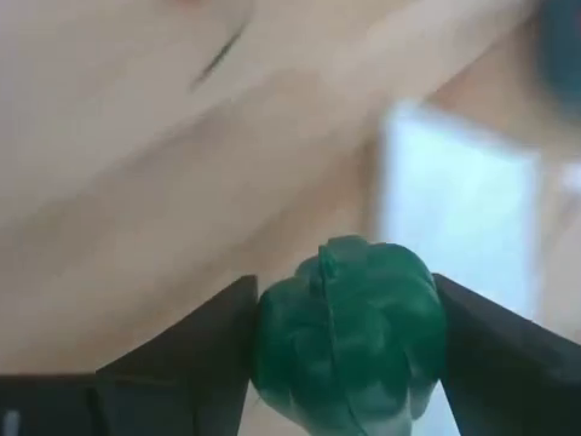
Guess how far point (550, 205) is from the lens. I need it in inches.
Answer: Point (550, 205) sits about 10.0 inches away.
What distance is point (293, 184) from the camera at? I need it in inches.
Answer: 6.2 inches from the camera.
Which object has the greater depth, point (16, 162) or point (430, 27)?
Answer: Point (430, 27), it's more distant.
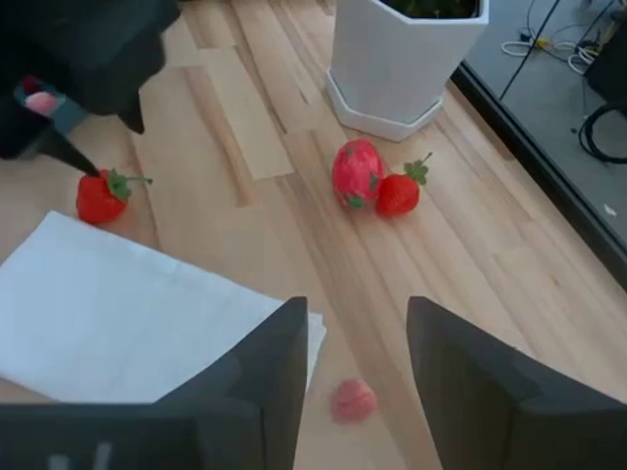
Guess how far point (404, 265) is from the lens. I need it in inches.
Answer: Point (404, 265) sits about 14.6 inches away.
What distance is point (572, 230) from the camera at? I need it in inches.
Answer: 16.8 inches from the camera.
Which object has the greater depth, point (557, 376) or point (567, 317)?
Answer: Point (567, 317), it's more distant.
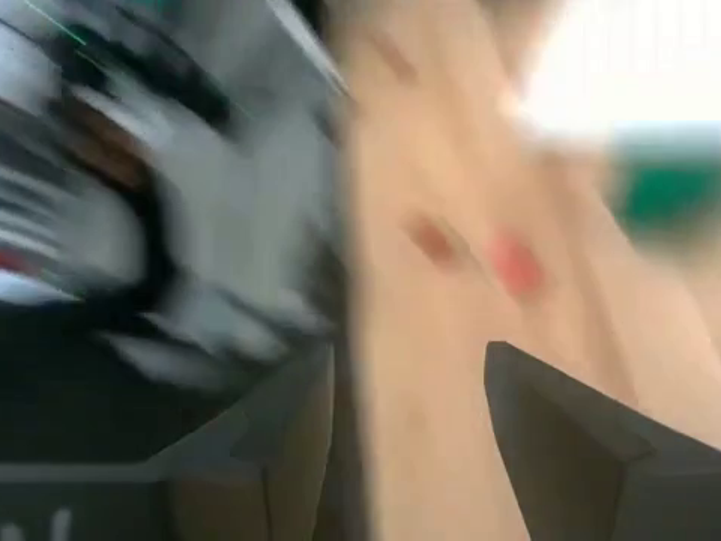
Guess how far point (697, 77) is from the lens. I need it in inches.
Answer: Point (697, 77) sits about 9.7 inches away.
What distance is point (678, 128) from the camera at? I need it in inches.
Answer: 10.0 inches from the camera.
Which object has the greater depth, point (368, 406) or point (546, 383)?
Answer: Point (368, 406), it's more distant.
